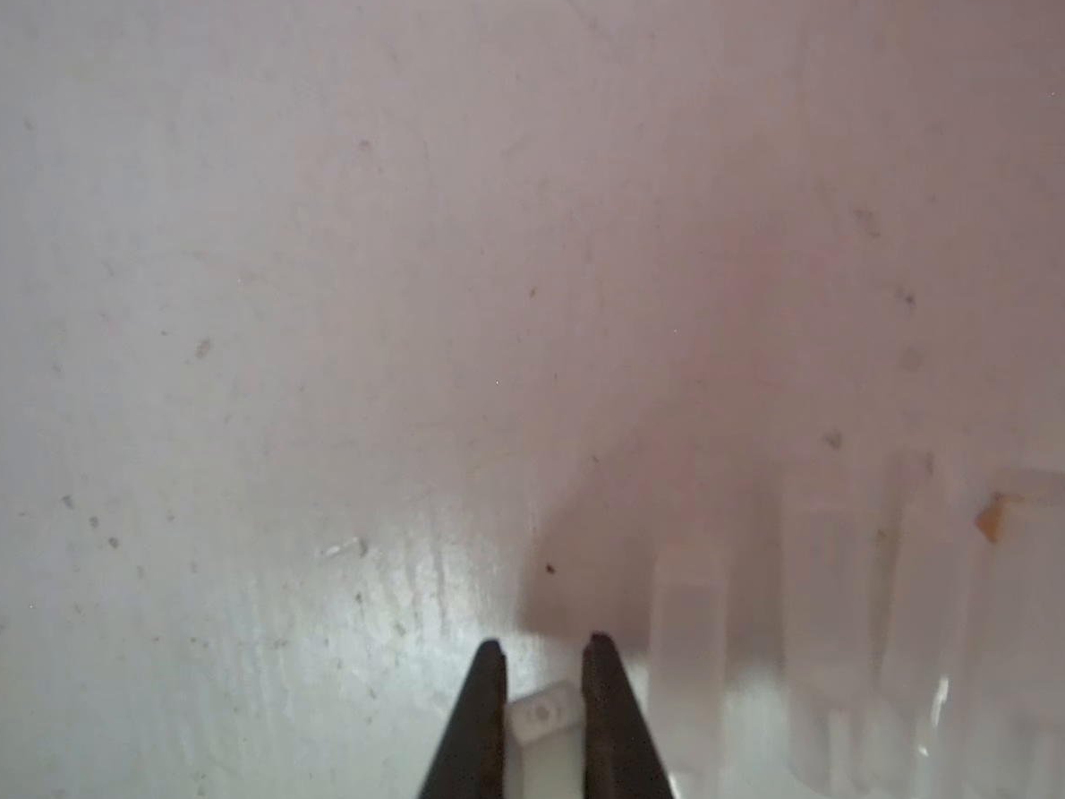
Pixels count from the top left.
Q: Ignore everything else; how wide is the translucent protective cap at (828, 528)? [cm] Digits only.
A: 1.3
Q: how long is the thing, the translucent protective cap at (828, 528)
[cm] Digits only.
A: 5.6
